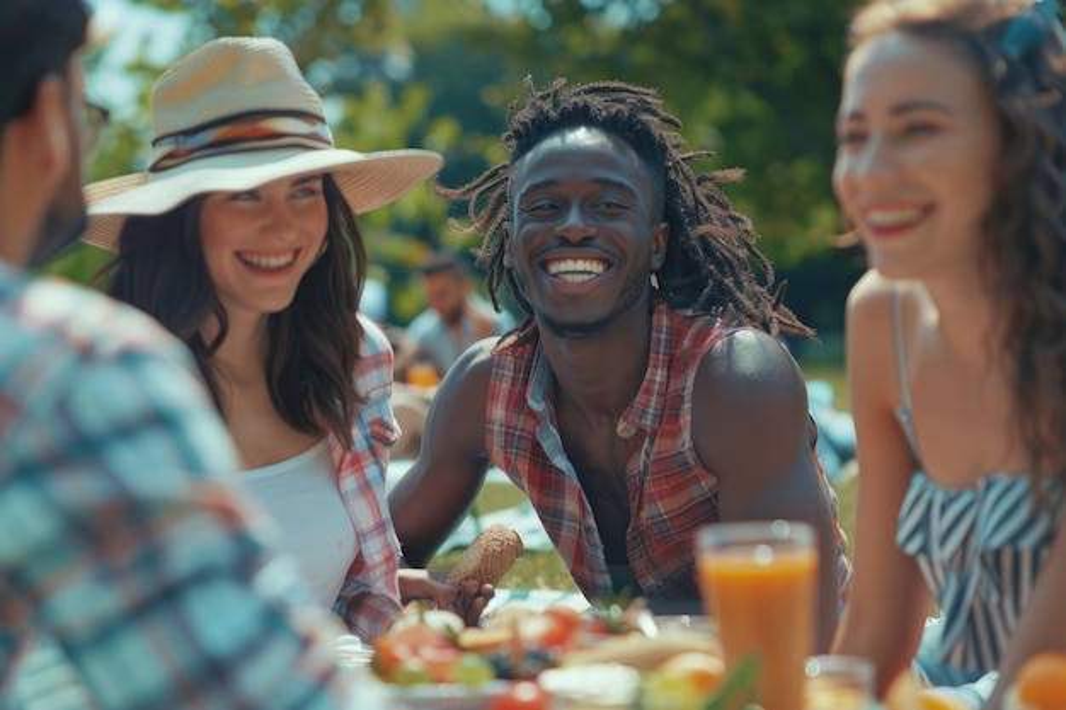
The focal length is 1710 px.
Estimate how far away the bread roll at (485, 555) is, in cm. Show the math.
Endpoints: (505, 525), (456, 583)
Real size: about 17.4 cm
Size in pixels = sqrt((505 - 456)^2 + (583 - 525)^2) = 76 px
Distance = focal length * real size / size in pixels = 1710 * 17.4 / 76 = 391.5 cm
